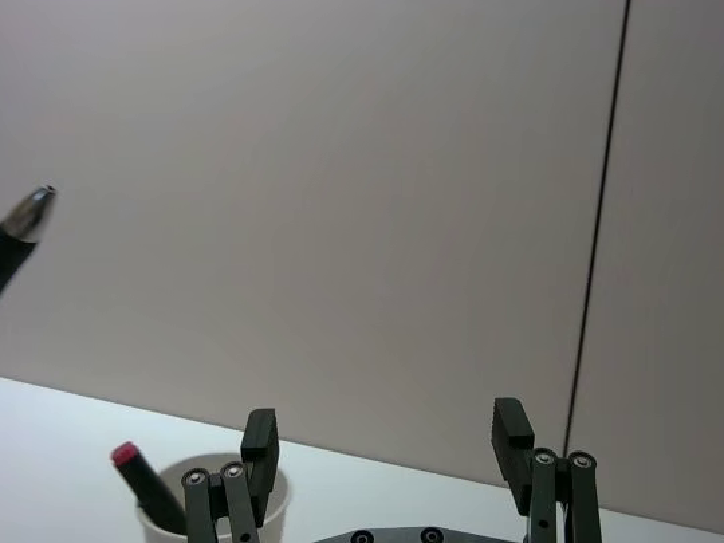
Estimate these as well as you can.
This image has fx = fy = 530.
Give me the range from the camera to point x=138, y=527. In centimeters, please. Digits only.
45.4
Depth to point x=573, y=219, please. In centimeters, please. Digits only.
44.5
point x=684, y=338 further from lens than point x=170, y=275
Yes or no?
No.
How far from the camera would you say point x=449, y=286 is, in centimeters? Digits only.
49.4
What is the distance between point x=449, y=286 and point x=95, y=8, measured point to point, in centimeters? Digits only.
45.8
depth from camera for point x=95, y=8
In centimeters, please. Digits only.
54.0
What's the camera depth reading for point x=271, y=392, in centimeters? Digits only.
58.4
